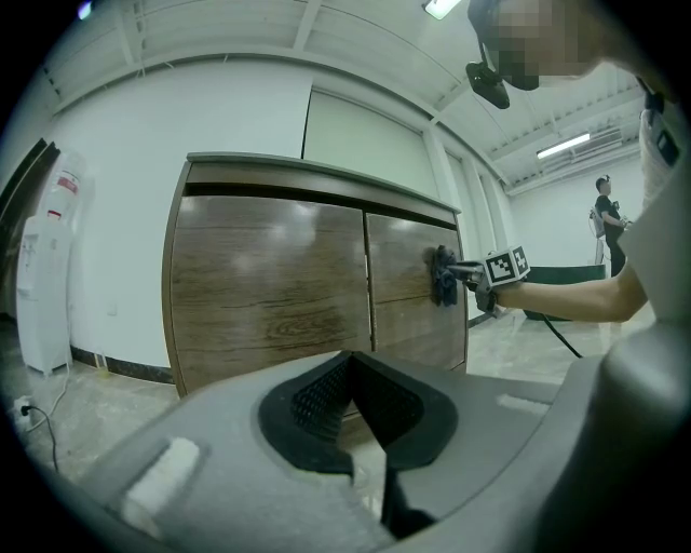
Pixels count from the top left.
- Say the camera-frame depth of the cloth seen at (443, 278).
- 0.390 m
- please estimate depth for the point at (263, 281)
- 0.250 m
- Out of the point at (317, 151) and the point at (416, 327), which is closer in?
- The point at (416, 327)
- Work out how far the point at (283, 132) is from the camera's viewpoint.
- 0.821 m
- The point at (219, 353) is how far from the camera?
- 0.206 m
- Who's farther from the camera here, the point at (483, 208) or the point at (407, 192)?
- The point at (483, 208)
